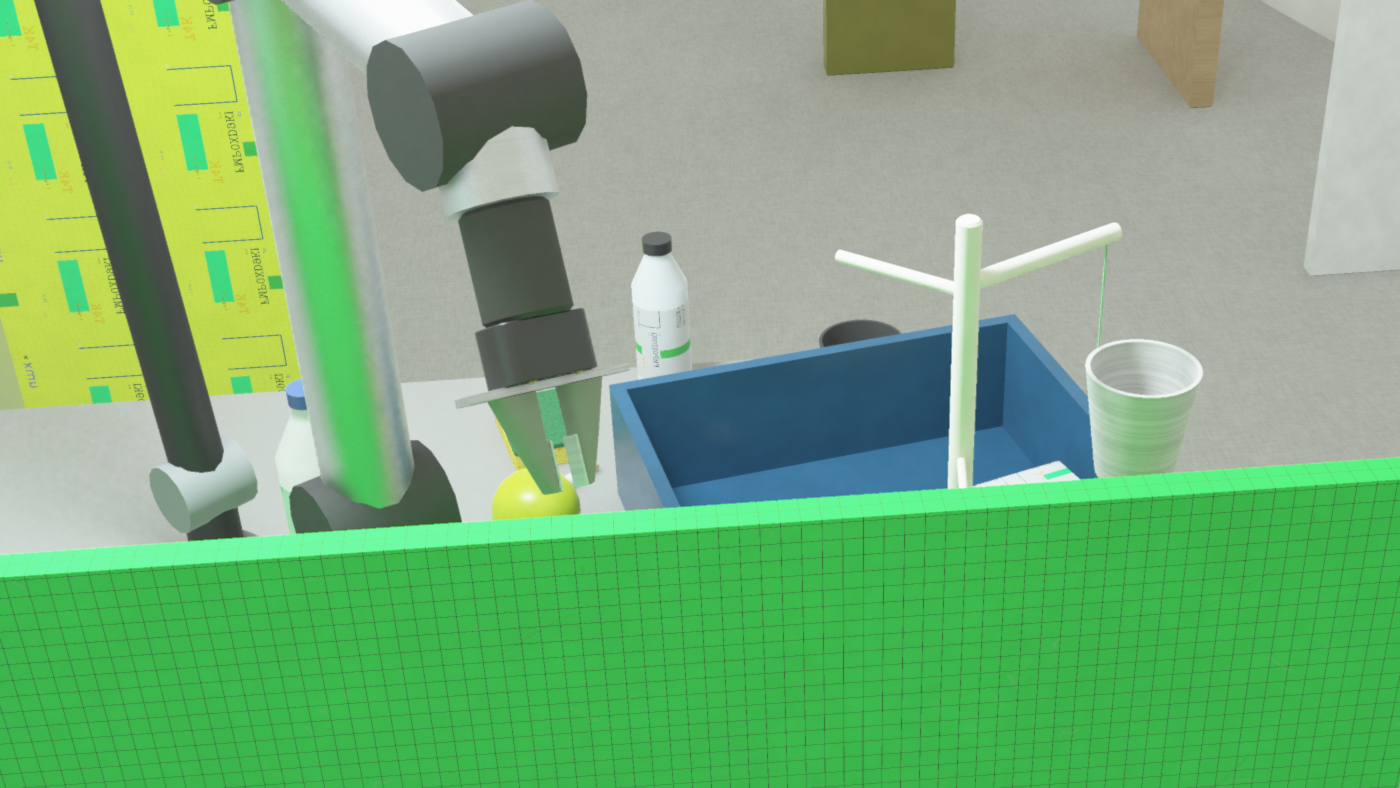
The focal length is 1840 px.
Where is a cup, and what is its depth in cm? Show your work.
Pixel: (1135, 419)
Edges: (1090, 410), (1193, 403)
Apparent span = √((1193 - 1090)² + (410 - 403)²) = 103 px
Actual span ≈ 7.1 cm
Depth = focal length · actual span / apparent span = 1840 · 7.1 / 103 = 126.8 cm
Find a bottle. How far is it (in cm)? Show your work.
Pixel: (660, 310)
Edges: (633, 306), (688, 303)
Apparent span = √((688 - 633)² + (306 - 303)²) = 55 px
Actual span ≈ 5.5 cm
Depth = focal length · actual span / apparent span = 1840 · 5.5 / 55 = 184.0 cm
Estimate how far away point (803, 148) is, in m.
4.50
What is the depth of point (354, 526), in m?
1.38
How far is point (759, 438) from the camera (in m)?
1.74
